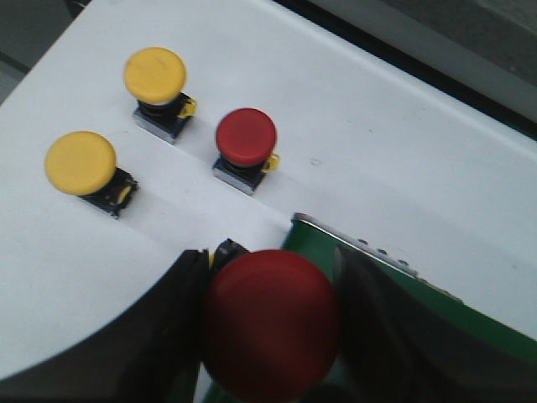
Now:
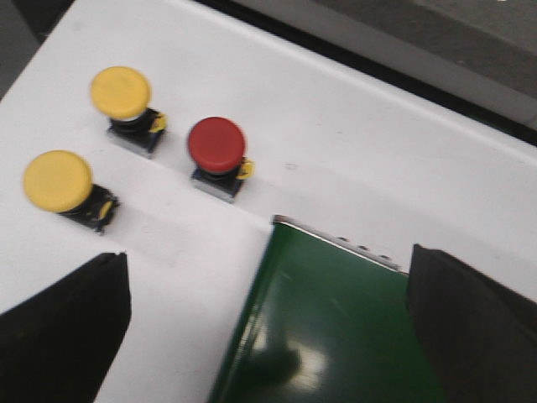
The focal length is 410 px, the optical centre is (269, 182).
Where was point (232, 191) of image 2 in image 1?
[252, 184]
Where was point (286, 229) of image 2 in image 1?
[306, 228]
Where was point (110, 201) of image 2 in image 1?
[129, 186]
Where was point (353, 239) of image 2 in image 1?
[370, 240]
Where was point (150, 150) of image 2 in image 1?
[175, 136]
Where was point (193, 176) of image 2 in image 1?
[215, 166]
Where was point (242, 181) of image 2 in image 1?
[264, 174]
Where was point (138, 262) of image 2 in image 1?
[151, 249]
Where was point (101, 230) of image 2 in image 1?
[117, 214]
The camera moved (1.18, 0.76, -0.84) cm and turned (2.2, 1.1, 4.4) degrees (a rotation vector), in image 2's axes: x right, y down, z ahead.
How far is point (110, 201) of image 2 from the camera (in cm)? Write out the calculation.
In image 1: (129, 186)
Lens distortion: small
Without the rotation = (129, 186) rotated by (-2.2, -1.1, -4.4) degrees = (121, 213)
Parallax in y = 213 - 201 = 12 px
Pixels from centre = 213 - 182 = 31 px
Depth = (focal length · move down - pixels from centre · move ahead) / parallax = (410 · 0.76 - 31 · (-0.84)) / 12 = (311.6 - (-26.04)) / 12 = 337.64 / 12 = 28.1 cm
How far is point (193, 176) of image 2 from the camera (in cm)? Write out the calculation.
In image 1: (215, 166)
Lens distortion: small
Without the rotation = (215, 166) rotated by (-2.2, -1.1, -4.4) degrees = (207, 186)
Parallax in x = 207 - 193 = 14 px
Pixels from centre = 207 - 269 = -62 px
Depth = (focal length · move right - pixels from centre · move ahead) / parallax = (410 · 1.18 - (-62) · (-0.84)) / 14 = (483.8 - 52.08) / 14 = 431.72 / 14 = 30.8 cm
